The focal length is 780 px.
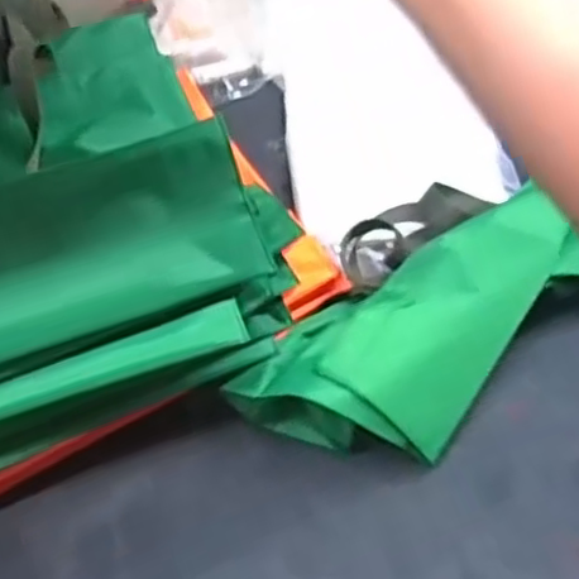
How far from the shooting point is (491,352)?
58.8cm

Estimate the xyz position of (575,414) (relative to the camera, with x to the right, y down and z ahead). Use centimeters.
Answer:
(21.5, 9.0, 58.0)

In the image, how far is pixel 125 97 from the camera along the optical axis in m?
0.723

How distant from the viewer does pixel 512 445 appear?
1.917 ft

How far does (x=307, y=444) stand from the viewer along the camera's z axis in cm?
61.5

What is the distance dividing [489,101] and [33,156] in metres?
0.481

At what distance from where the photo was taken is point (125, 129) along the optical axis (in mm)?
706

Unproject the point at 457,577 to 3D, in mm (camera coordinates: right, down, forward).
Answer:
(114, 189, 541)

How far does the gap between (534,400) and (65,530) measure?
36.5cm

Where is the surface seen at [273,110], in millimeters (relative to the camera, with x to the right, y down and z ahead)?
(-17, -214, 898)

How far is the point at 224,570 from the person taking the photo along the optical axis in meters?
0.578

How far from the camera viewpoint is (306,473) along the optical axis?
0.604 metres

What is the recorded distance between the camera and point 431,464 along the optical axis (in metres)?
0.579

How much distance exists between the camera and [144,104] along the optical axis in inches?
28.36
